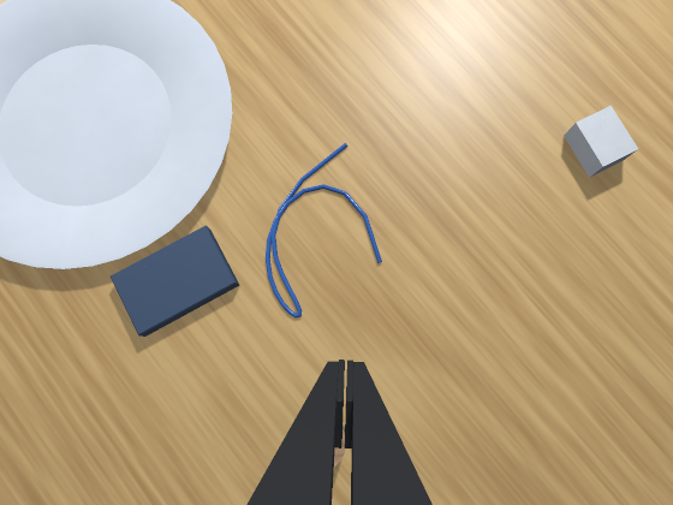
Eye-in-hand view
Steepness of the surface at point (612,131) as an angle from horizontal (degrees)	0 deg
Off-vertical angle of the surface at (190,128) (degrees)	75 deg
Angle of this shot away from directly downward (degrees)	12 deg
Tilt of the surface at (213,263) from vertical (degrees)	90 deg
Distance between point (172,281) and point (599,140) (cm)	30 centimetres
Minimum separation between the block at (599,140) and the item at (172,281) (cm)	26 centimetres
